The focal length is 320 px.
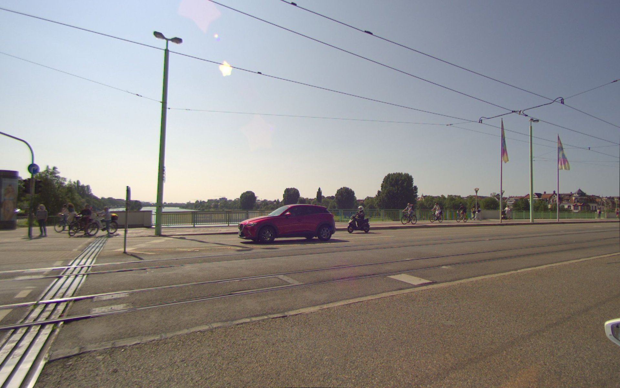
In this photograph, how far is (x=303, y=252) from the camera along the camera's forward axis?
29.1 feet

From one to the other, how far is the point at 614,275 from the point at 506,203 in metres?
36.8

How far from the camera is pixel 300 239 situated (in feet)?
42.0

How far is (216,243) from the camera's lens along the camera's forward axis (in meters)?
11.3

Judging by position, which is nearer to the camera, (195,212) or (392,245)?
(392,245)

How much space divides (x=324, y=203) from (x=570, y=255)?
8.52 meters

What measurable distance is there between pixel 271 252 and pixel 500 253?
6.49 m

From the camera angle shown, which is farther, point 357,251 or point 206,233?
point 206,233

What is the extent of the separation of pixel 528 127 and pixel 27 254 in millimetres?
41601

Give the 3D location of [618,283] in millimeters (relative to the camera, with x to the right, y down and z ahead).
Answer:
(5565, 1518, 5788)

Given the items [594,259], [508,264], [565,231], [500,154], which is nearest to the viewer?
[508,264]

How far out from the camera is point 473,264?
24.1ft

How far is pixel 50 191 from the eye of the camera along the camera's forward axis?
1633 inches

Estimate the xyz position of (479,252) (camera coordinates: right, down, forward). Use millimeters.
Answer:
(4812, 1553, 9171)

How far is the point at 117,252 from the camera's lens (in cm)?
901

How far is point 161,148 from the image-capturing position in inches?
695

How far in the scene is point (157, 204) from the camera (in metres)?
17.5

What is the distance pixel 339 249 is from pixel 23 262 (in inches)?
307

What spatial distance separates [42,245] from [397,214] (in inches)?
1035

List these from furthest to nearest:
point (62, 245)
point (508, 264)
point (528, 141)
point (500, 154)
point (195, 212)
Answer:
point (528, 141)
point (500, 154)
point (195, 212)
point (62, 245)
point (508, 264)

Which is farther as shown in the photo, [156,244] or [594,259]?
[156,244]

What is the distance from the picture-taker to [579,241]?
485 inches

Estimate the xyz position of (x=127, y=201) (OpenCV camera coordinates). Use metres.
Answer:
(-5.55, 0.15, 9.52)
